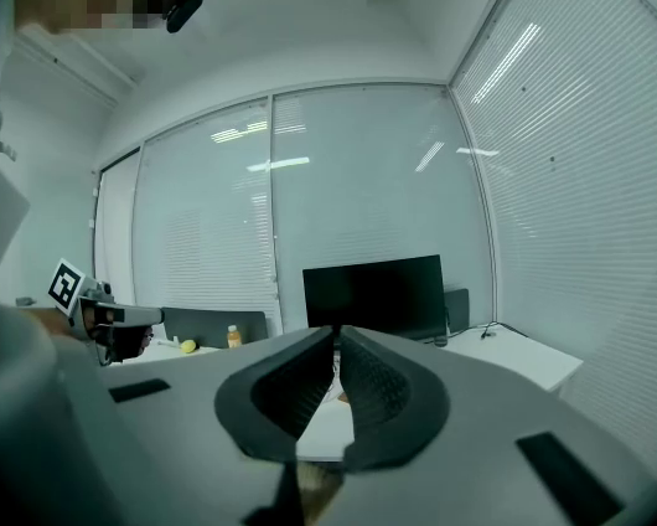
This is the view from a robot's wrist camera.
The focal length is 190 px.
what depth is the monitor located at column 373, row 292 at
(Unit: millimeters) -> 775 mm
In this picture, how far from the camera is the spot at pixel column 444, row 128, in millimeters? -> 852 mm
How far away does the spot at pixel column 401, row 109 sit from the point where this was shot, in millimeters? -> 873 mm
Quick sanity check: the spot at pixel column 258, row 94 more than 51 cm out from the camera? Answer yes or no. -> yes
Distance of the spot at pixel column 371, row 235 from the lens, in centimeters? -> 92.8 cm
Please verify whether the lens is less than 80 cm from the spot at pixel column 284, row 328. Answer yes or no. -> no
